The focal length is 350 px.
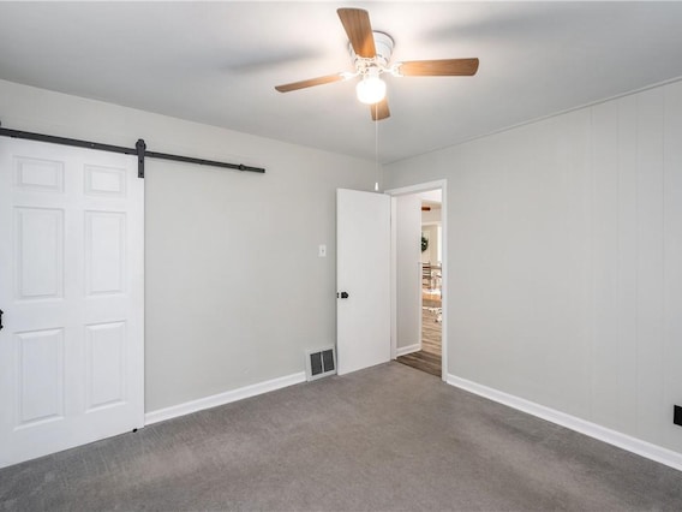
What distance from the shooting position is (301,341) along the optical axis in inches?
148

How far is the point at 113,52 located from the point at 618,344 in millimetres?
3783

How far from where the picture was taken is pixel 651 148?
2287mm

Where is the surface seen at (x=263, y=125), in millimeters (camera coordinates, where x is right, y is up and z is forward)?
(-687, 1166, 3152)

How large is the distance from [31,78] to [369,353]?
12.3 feet

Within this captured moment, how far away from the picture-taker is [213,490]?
2.08m

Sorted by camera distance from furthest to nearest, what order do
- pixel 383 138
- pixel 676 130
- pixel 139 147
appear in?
1. pixel 383 138
2. pixel 139 147
3. pixel 676 130

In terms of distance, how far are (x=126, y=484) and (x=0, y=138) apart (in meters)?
2.32

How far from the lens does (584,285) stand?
2.64 meters

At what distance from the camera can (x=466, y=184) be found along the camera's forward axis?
11.5 feet

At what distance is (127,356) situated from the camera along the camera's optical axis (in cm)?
276

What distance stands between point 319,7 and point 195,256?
2.21 m

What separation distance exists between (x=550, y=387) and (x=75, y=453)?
361 cm

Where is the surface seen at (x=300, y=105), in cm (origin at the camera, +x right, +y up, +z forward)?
(-30, 115, 268)

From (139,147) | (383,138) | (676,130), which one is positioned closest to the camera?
(676,130)

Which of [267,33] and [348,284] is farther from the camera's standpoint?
[348,284]

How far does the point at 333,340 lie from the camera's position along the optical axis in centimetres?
398

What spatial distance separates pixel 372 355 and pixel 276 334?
1.25m

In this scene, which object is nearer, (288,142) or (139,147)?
(139,147)

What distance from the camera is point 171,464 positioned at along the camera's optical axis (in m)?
2.35

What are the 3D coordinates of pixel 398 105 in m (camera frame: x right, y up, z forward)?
(0.44, 1.15, 2.63)

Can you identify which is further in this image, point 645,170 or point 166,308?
point 166,308

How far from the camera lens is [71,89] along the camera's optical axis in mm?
2501
